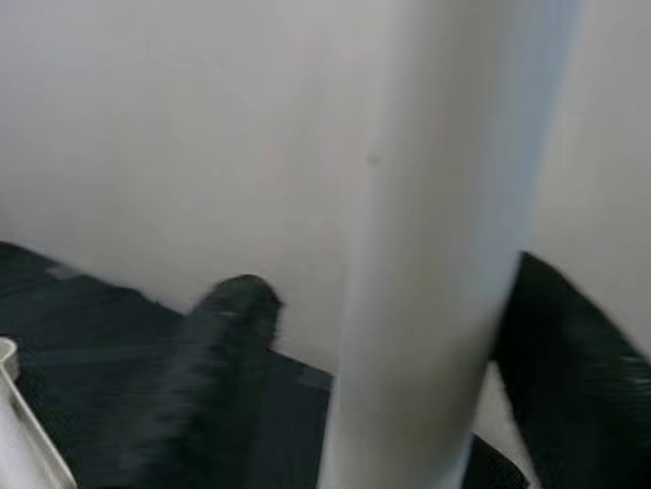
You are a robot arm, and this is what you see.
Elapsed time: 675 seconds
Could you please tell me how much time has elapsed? The elapsed time is 675 seconds.
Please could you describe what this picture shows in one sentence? A smooth, pale cylindrical object stands between two dark gripper fingers, with a plain light surface and a black area behind them and part of a pale object at the lower left edge.
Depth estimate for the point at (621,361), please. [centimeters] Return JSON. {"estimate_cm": 6.2}
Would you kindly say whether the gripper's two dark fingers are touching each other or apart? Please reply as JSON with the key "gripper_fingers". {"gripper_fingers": "apart"}
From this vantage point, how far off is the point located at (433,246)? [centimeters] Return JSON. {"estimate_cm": 6.9}
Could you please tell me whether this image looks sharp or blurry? The image looks rather soft and blurry.
